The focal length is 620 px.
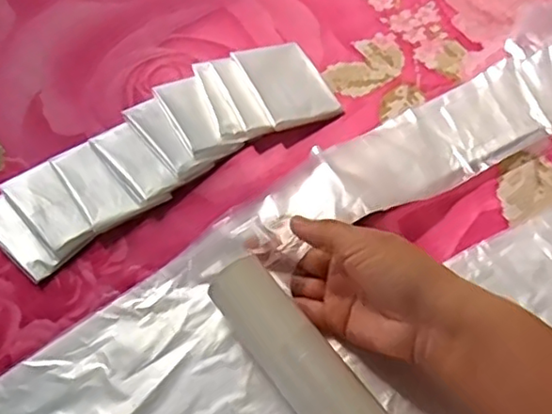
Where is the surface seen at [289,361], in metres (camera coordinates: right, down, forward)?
(0.008, 0.089, 0.358)

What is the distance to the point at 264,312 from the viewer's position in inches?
14.71

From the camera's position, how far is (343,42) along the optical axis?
541 millimetres

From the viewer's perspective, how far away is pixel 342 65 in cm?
52.1

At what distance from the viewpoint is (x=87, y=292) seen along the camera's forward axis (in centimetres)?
42.4

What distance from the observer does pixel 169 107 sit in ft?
1.623

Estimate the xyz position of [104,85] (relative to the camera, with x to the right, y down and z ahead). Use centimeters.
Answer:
(-14.7, -10.4, 52.3)

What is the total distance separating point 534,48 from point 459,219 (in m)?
0.173

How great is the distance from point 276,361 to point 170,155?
0.611 feet

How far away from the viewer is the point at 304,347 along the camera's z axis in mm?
360

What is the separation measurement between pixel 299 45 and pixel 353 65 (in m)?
0.050

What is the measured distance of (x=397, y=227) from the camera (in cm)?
44.3

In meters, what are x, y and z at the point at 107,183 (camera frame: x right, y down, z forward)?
(-0.126, -0.018, 0.459)

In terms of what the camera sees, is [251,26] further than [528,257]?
Yes

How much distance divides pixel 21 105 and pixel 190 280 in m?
0.231

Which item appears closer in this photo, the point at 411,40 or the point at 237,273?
the point at 237,273

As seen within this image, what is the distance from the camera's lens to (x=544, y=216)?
1.436 feet

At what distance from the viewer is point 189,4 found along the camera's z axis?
566mm

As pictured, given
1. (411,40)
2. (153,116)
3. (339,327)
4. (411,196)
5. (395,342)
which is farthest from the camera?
(411,40)

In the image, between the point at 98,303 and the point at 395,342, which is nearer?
the point at 395,342

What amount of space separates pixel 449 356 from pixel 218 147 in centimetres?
23.4

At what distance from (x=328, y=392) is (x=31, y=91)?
0.360 m

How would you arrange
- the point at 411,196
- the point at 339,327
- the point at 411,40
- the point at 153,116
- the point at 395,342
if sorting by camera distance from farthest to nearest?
the point at 411,40 → the point at 153,116 → the point at 411,196 → the point at 339,327 → the point at 395,342
